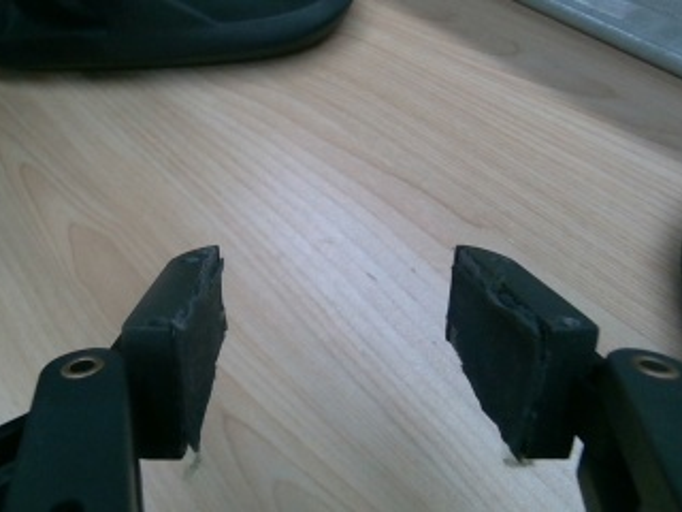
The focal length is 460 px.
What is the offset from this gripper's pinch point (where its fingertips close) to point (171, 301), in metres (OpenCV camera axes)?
(-0.026, 0.001, -0.039)

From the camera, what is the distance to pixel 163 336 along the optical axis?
67 mm

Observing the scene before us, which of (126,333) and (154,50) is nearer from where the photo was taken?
(126,333)

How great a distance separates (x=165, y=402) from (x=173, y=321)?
0.043 ft

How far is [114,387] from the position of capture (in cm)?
6.0

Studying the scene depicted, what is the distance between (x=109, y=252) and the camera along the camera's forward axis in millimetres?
212

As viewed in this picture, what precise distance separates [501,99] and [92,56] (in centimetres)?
23.0

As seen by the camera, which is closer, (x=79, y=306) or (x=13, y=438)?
(x=13, y=438)

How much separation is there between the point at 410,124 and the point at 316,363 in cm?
12.3

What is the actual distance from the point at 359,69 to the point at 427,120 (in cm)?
5.0

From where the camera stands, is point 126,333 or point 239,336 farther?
point 239,336

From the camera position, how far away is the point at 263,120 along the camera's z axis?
23.9cm

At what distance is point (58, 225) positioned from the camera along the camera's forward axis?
22.2 cm

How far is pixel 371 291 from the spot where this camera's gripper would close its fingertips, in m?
0.081

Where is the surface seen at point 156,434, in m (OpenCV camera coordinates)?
(-0.029, 0.028, 0.071)

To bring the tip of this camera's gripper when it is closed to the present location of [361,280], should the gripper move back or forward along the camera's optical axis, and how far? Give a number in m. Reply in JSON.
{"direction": "forward", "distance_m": 0.082}

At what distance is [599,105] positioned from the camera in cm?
22.3

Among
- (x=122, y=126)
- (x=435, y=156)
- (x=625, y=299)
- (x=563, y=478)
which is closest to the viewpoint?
(x=563, y=478)

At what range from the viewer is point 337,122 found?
23.3 cm

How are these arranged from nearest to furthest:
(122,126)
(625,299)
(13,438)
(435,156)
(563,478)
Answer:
(13,438)
(563,478)
(625,299)
(435,156)
(122,126)

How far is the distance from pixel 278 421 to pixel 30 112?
237 mm

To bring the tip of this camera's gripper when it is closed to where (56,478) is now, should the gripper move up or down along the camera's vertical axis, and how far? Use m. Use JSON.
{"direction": "down", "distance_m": 0.018}

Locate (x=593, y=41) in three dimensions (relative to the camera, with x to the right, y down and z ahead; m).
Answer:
(0.124, -0.106, 0.240)

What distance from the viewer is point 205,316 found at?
8.2 centimetres

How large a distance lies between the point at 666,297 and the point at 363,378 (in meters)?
0.116

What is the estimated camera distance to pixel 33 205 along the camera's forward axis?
22.9 centimetres

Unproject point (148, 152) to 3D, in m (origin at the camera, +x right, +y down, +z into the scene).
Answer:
(-0.102, -0.055, 0.237)
